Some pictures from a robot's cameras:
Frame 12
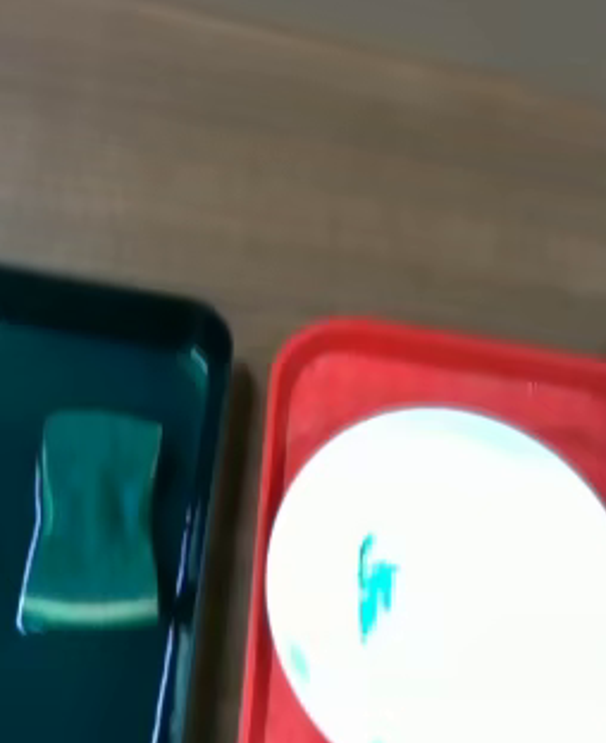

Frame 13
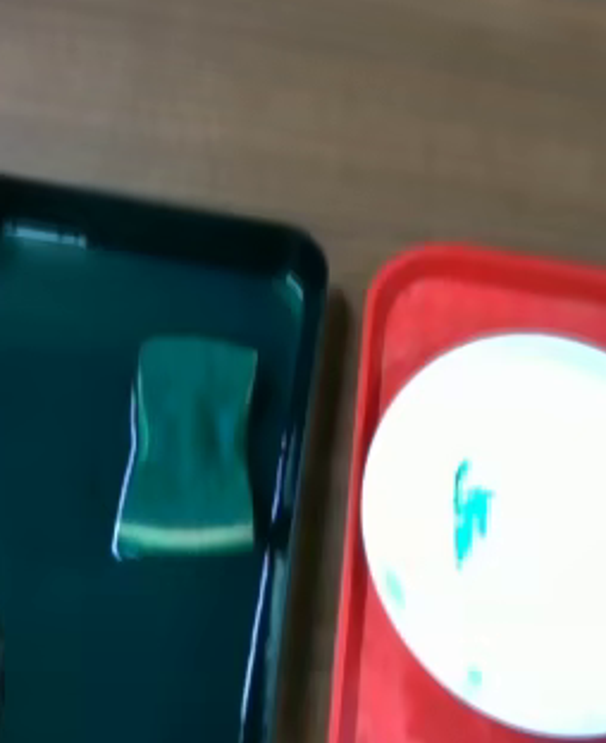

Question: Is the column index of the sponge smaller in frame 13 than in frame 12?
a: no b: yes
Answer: a: no

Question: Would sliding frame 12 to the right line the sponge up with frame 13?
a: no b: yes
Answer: b: yes

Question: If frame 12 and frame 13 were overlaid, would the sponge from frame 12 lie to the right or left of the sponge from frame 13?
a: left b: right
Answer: a: left

